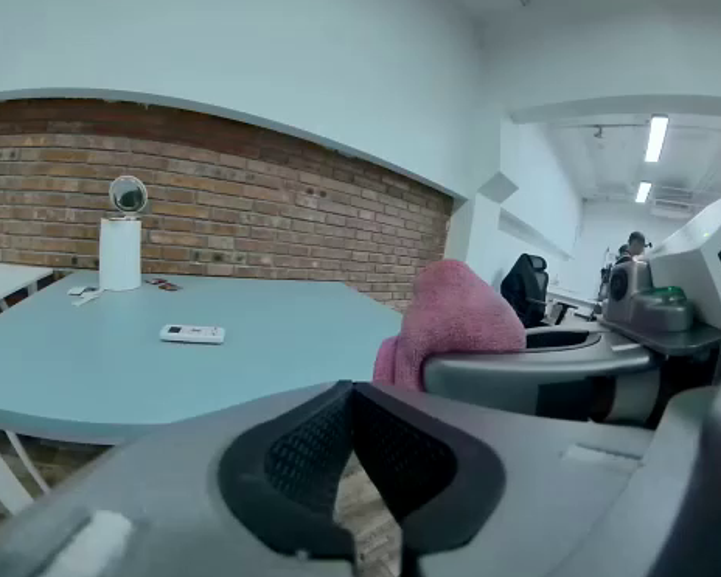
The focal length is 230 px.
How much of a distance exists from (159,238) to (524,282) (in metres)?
2.78

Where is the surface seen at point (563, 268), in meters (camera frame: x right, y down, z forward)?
(3.765, -0.298, 3.600)

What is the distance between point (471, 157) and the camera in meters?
1.47

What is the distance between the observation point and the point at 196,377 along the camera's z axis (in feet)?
1.06

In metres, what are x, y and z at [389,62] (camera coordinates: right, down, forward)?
(0.170, -1.205, 0.934)

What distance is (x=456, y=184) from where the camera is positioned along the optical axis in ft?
4.68

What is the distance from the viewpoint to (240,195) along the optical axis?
87.0cm

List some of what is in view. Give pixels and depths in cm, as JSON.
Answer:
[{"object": "remote", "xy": [191, 333], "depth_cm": 40.9}, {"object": "cloth", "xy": [457, 324], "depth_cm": 11.4}]

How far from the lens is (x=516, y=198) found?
6.313ft

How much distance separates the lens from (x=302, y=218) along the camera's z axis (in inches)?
41.54

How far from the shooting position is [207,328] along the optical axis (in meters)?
0.44

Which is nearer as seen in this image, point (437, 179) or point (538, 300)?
point (437, 179)

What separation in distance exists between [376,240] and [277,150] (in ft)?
2.36

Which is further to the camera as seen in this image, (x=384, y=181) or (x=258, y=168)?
(x=384, y=181)

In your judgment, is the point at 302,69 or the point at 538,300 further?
the point at 538,300

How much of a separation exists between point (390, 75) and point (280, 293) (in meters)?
1.25

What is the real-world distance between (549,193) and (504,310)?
3581mm

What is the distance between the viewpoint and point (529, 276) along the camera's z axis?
2.09 meters
